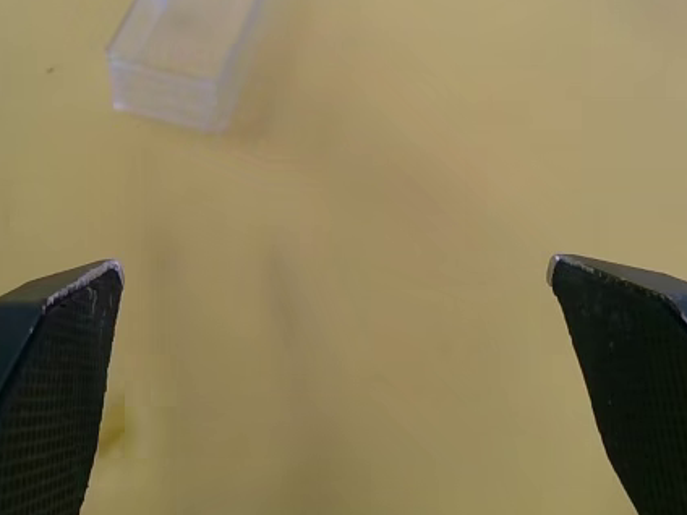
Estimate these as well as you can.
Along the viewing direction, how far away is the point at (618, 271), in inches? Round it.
4 inches

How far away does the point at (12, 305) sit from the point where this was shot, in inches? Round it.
3 inches

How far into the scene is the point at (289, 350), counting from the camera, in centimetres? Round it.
16 centimetres

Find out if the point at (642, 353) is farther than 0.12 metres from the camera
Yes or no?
no

